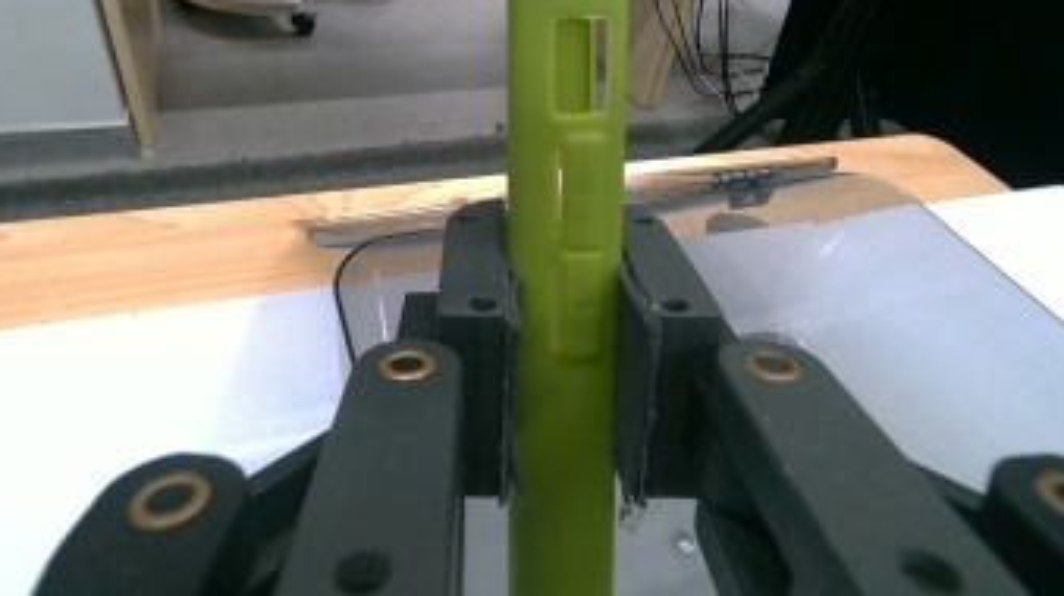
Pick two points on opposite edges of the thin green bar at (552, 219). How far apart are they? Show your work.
Physical size: about 1.4 cm
Endpoints: (510, 219), (619, 219)
Size in the image = 619 - 510 = 109 px
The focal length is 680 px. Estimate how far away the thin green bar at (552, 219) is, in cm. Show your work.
Distance from the camera = focal length * physical size / size in the image = 680 * 1.4 / 109 = 8.7 cm
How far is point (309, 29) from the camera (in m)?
1.833
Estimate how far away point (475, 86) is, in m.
1.718
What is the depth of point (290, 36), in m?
1.815
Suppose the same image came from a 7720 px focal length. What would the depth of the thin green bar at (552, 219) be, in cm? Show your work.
Distance from the camera = focal length * physical size / size in the image = 7720 * 1.4 / 109 = 99.2 cm
